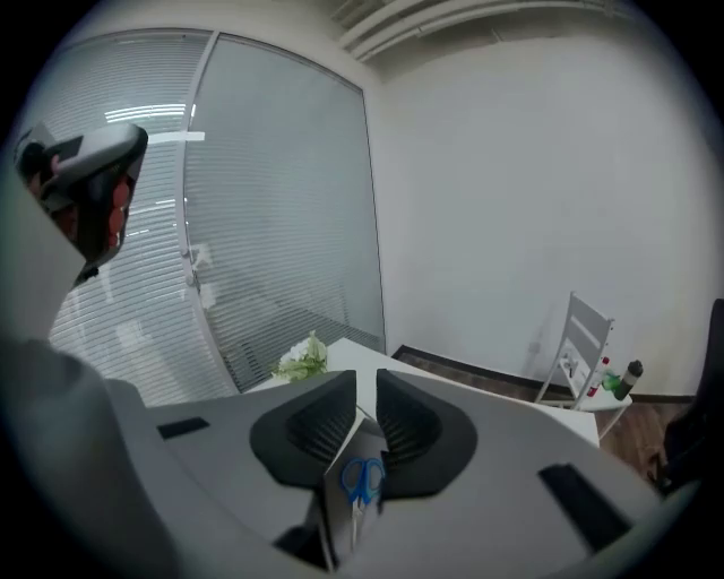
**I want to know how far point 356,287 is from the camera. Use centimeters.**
The camera is 113.3 cm from point 356,287.

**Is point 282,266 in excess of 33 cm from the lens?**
yes

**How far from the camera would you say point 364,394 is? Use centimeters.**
That's 37.5 cm.

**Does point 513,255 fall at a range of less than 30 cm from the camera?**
no

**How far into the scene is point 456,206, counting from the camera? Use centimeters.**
Roughly 96.4 cm from the viewpoint.

